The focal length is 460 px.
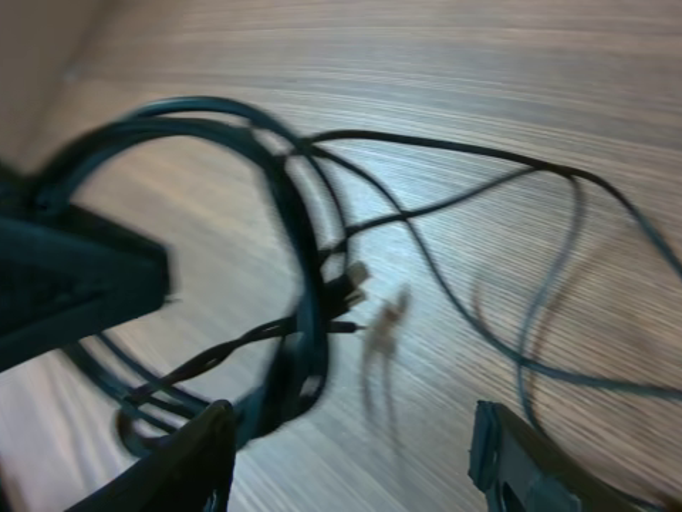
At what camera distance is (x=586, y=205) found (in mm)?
244

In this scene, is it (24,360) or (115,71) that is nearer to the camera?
(24,360)

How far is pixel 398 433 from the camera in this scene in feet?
0.875

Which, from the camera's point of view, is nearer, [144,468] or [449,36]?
[144,468]

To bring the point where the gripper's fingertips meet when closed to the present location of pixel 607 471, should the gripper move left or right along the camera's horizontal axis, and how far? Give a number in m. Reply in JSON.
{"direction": "right", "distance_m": 0.118}

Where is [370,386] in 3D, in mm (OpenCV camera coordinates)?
(18, 81, 287)

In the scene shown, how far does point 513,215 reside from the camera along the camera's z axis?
0.873ft

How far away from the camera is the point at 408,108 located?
336 millimetres

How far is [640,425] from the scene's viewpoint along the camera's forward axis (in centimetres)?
20.2

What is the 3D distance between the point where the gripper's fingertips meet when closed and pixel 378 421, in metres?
0.194

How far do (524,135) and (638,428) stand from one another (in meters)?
0.171

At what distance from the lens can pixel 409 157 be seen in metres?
0.323

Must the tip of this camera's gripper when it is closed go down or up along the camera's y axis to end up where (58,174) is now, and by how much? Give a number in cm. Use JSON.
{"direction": "up", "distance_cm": 5.5}

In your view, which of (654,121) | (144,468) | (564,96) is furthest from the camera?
(564,96)

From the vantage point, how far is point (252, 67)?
18.57 inches

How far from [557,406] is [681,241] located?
3.93 inches

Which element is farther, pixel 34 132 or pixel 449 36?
pixel 34 132

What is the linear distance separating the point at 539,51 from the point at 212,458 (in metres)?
0.305

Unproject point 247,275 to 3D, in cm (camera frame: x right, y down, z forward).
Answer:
(-7.6, 1.6, 38.2)

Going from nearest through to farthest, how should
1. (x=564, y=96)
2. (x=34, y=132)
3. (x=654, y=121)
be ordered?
(x=654, y=121)
(x=564, y=96)
(x=34, y=132)

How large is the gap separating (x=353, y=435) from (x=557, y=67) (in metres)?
0.260

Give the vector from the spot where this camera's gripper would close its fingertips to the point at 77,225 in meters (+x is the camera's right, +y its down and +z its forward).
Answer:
(-0.069, -0.042, 0.022)

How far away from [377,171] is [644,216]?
173mm

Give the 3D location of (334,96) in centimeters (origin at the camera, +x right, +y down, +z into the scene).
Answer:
(-0.5, -13.4, 38.6)

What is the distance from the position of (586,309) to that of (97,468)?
16.72 inches

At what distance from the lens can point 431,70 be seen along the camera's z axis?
33.5 centimetres

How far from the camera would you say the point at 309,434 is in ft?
0.990
